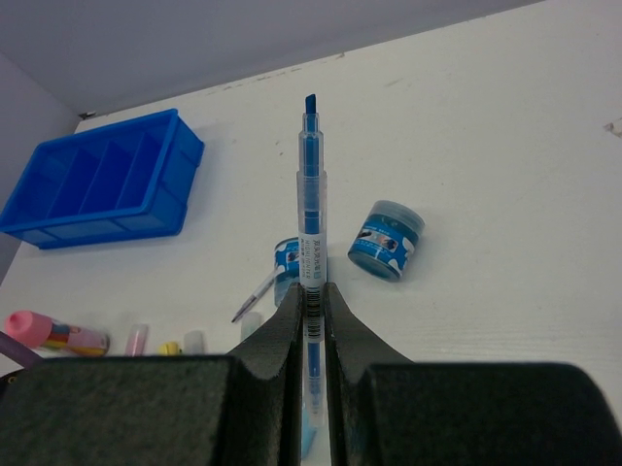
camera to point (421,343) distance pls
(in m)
0.403
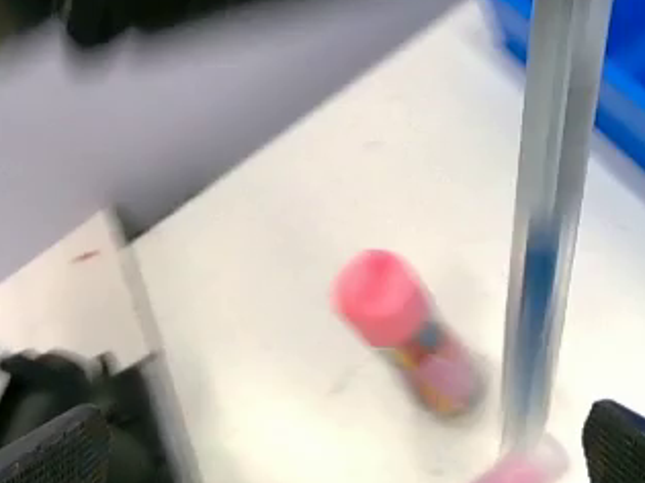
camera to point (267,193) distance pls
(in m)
0.677
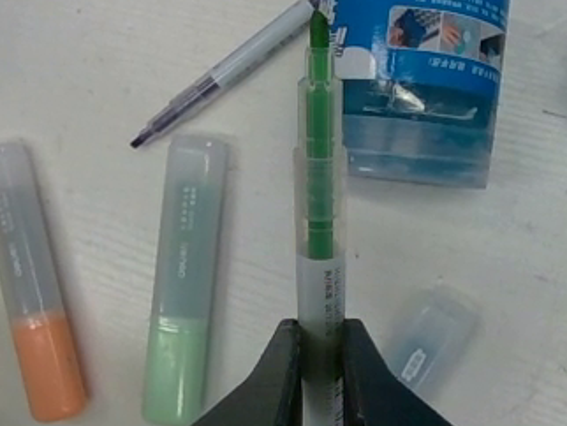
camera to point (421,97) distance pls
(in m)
0.209
